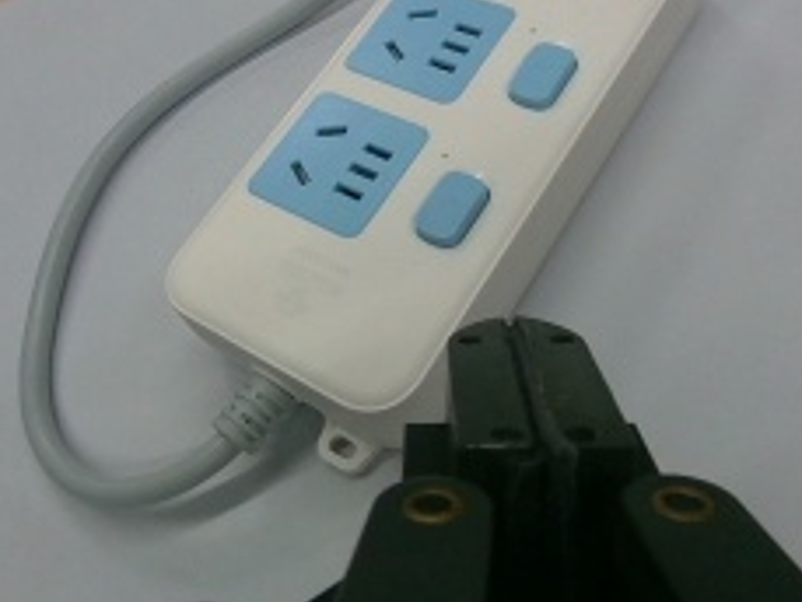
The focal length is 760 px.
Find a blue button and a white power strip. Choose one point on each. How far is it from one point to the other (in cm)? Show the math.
Blue button: pixel (457, 201), depth: about 16.9 cm
White power strip: pixel (372, 239), depth: about 17.1 cm
Offset across the image: about 2.1 cm
Depth offset = 17.1 - 16.9 = 0.2 cm
Total distance = sqrt(offset across the image^2 + depth offset^2) = sqrt(2.1^2 + 0.2^2) = 2.1 cm
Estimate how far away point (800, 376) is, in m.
0.170
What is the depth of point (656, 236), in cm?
19.2
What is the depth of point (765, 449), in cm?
16.5
